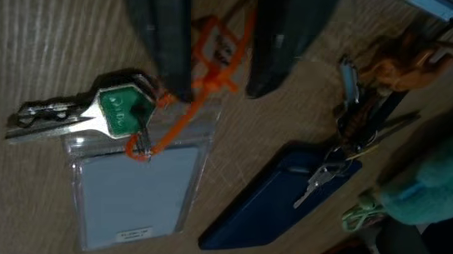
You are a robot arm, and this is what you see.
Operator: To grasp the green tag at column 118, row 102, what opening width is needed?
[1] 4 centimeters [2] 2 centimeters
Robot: 2
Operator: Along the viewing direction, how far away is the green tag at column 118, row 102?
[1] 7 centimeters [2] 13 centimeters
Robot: 2
